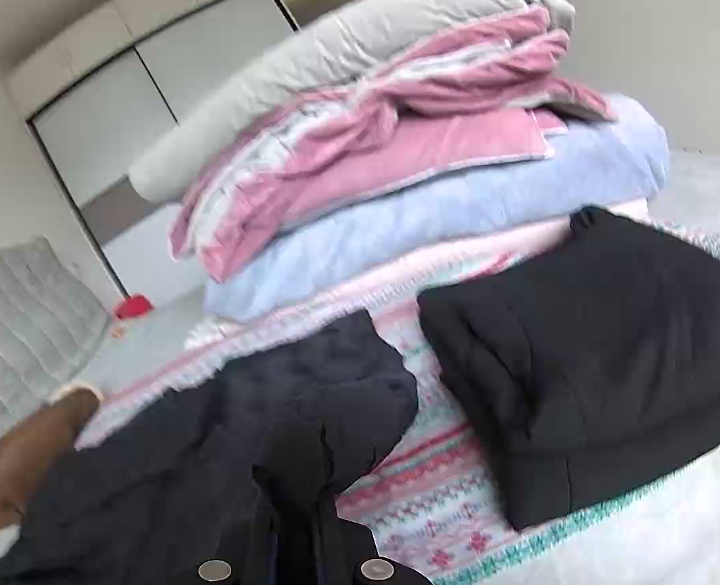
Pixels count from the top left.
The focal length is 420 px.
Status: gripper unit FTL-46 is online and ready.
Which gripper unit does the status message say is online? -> The status message says unit FTL-46 is online.
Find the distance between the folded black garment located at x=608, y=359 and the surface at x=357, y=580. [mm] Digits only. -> 242
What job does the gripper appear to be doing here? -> It appears to be handling or folding dark clothing on a patterned cloth.
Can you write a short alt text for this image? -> Dark garments lie on a patterned cloth in front of a pile of grey, pink and blue bedding.
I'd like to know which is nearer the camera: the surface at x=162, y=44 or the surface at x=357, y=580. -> surface at x=357, y=580
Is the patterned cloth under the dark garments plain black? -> No, it has a colourful pattern with pink, red and green on a pale background.
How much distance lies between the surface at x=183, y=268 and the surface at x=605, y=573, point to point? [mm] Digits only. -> 2559
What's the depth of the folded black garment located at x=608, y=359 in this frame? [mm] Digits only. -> 240
